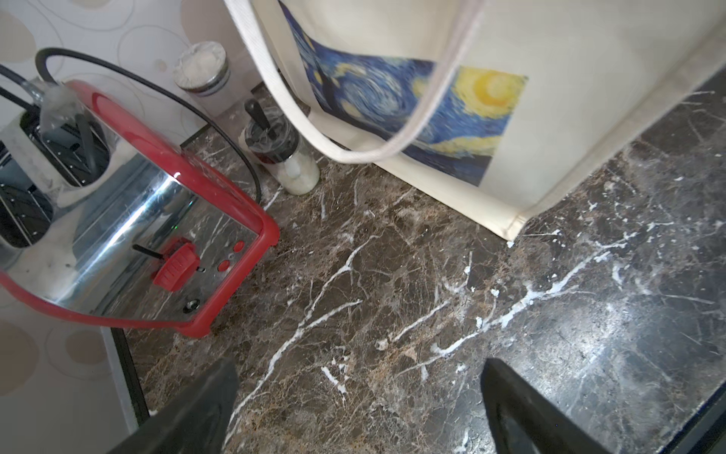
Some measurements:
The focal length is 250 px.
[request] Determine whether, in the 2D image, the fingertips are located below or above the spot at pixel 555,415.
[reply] above
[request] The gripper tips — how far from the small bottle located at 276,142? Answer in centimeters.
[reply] 27 cm
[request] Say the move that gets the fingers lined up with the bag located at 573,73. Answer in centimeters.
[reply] 13 cm to the right and 10 cm up
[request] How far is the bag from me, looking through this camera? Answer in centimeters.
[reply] 15 cm
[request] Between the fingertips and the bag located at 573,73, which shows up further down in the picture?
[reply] the fingertips
